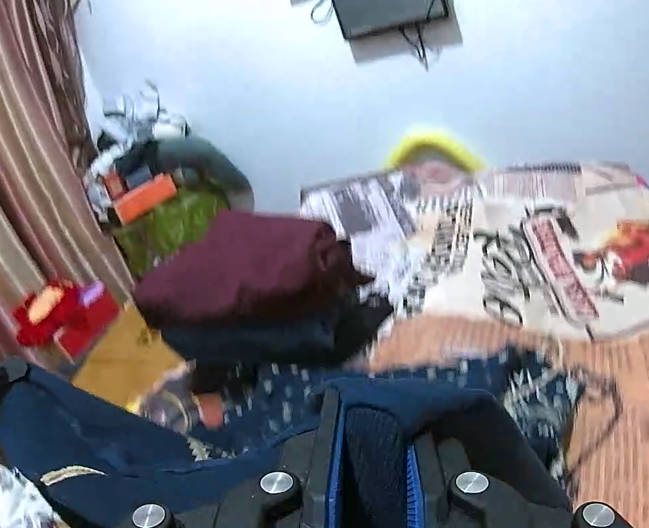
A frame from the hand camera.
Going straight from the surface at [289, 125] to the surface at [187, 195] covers fifty-five centimetres.
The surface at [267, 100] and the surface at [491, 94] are ninety-one centimetres apart.
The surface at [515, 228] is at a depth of sixty-seven centimetres.
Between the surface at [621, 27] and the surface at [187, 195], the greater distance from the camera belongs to the surface at [187, 195].
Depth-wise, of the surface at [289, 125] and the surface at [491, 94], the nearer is the surface at [491, 94].
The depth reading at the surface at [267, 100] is one hundred sixty-seven centimetres.
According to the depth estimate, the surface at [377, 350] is fifty-two centimetres from the camera.
